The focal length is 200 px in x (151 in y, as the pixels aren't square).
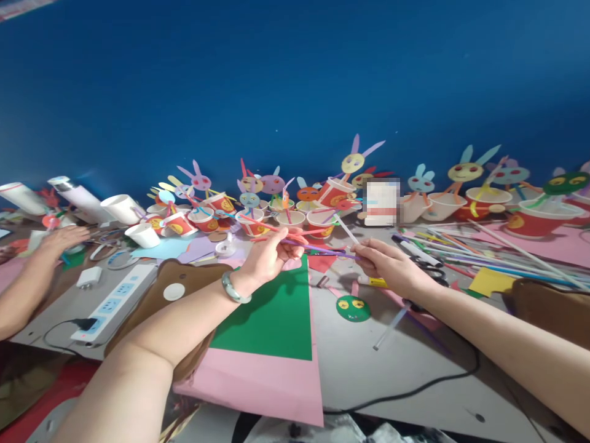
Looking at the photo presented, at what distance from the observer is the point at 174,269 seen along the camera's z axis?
366 millimetres

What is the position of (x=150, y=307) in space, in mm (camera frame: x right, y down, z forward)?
(-264, 210, 320)

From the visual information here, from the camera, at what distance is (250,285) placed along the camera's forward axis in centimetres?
29.3

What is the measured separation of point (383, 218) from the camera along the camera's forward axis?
521 mm

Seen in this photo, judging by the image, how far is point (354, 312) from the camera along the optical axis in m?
0.357

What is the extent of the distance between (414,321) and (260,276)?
258mm

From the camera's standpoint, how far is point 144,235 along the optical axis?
0.475m

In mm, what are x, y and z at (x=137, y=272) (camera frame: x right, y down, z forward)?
(-366, 157, 402)

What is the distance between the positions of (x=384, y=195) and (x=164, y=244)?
612 millimetres

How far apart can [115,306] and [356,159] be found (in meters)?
0.635

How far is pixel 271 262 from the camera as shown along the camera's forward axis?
0.303 metres

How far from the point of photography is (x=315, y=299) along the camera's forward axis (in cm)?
37.2

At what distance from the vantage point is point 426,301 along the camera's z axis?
277 mm

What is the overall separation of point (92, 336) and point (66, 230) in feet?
1.366

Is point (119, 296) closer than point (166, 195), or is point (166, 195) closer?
point (119, 296)

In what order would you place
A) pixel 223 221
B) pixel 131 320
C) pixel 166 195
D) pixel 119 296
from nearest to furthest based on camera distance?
pixel 131 320 → pixel 119 296 → pixel 166 195 → pixel 223 221

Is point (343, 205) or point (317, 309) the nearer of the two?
point (317, 309)

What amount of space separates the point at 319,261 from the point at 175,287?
29.6 centimetres

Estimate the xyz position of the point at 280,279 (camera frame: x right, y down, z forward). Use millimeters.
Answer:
(-30, 159, 405)

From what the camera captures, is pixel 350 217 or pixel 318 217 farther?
pixel 350 217

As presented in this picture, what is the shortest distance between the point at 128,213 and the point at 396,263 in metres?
0.636

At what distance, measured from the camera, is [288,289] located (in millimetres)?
386

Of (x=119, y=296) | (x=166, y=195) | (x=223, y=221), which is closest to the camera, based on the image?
(x=119, y=296)
